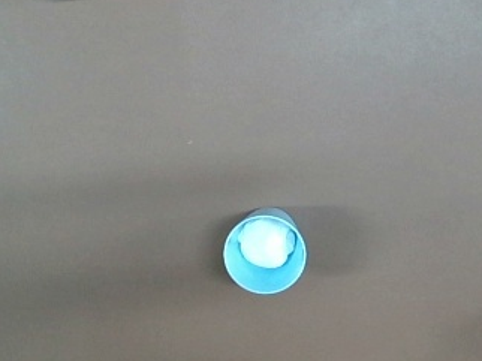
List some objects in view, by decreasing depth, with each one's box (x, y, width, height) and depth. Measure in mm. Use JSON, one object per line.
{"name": "blue cup", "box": [223, 208, 84, 87], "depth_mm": 598}
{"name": "white ball", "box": [238, 219, 57, 51], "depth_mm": 597}

